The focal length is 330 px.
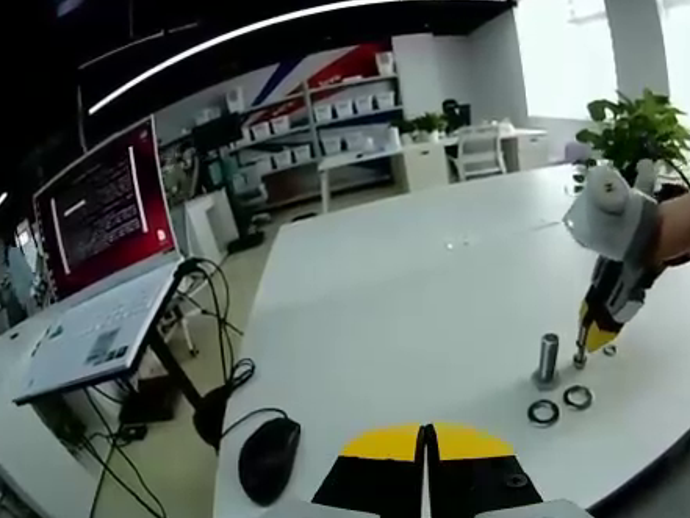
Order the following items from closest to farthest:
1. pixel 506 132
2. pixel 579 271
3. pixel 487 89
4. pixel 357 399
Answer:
pixel 357 399
pixel 579 271
pixel 506 132
pixel 487 89

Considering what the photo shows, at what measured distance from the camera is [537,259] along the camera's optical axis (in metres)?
0.565

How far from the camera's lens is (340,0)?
341.9 centimetres

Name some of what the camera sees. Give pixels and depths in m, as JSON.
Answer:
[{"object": "mouse", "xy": [269, 459], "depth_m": 0.298}, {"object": "washers", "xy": [543, 410], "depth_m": 0.277}, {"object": "potted plant", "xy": [636, 133], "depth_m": 0.656}, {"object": "stud", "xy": [548, 360], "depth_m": 0.293}]

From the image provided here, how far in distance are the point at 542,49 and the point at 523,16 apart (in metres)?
0.658

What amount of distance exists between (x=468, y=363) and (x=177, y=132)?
20.833ft

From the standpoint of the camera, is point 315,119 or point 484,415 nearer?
point 484,415

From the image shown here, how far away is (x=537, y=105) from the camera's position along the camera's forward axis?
3451 mm

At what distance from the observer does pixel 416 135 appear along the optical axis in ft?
11.346

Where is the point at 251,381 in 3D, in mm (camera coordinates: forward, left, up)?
(474, 152, -182)

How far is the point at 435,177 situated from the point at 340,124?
270.1 cm

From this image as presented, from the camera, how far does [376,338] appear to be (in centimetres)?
48.8

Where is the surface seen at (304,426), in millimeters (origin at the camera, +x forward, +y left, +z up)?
(367, 58, -200)

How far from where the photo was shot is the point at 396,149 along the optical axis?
3.155m

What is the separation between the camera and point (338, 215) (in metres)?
1.209

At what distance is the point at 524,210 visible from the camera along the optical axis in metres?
0.818

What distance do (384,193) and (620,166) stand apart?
3.724m

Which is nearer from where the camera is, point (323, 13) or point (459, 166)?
point (459, 166)
